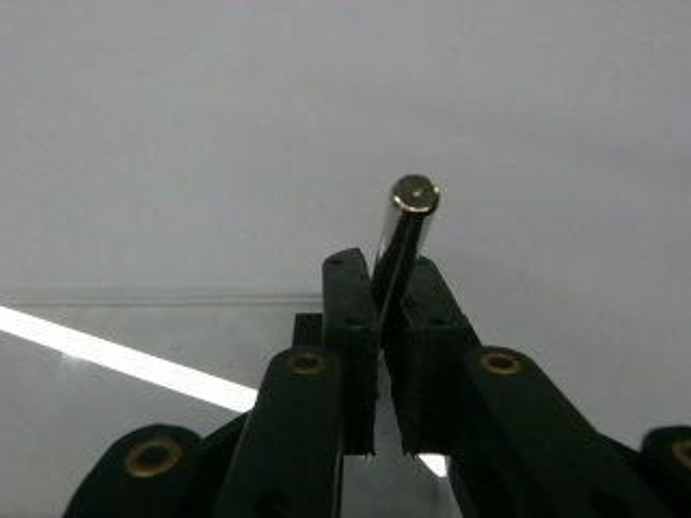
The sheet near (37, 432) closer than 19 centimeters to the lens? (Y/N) Y
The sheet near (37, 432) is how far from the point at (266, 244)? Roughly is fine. Measured in 3D, the distance from the point at (266, 244) to the sheet near (37, 432) is 7 centimeters.
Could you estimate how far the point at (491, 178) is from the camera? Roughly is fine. The point at (491, 178) lies at roughly 14 centimeters from the camera.
